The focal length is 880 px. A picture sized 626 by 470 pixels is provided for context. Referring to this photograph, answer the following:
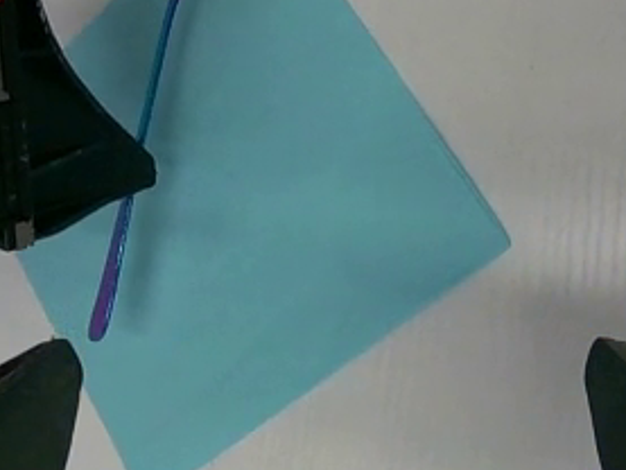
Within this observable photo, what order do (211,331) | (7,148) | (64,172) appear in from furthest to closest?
(211,331)
(64,172)
(7,148)

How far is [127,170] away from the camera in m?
0.348

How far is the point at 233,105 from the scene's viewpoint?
0.375 m

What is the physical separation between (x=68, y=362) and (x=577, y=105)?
0.221 m

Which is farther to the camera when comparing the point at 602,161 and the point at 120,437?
the point at 120,437

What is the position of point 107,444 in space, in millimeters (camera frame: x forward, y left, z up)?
(400, 93, -95)

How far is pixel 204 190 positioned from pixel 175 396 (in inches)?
3.55

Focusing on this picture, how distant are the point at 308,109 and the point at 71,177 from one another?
3.86 inches

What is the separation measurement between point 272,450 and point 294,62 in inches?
6.28

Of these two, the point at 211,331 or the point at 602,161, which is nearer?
the point at 602,161

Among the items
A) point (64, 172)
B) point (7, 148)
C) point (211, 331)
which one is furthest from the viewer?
point (211, 331)

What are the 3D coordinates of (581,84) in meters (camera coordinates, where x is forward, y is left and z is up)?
(0.311, -0.095, 0.053)

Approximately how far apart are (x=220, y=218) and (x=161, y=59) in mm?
76

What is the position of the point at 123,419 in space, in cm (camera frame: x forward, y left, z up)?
(39.5, 8.5, -8.3)

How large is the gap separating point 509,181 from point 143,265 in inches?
6.58

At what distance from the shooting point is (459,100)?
33.1 centimetres

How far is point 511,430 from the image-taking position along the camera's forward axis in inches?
12.47

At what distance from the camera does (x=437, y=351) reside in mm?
331

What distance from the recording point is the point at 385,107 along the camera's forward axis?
0.344 metres

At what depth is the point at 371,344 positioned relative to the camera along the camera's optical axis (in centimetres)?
34.3

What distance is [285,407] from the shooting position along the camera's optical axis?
1.177 feet

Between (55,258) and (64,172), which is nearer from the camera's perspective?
(64,172)

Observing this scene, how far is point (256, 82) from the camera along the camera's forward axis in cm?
37.1
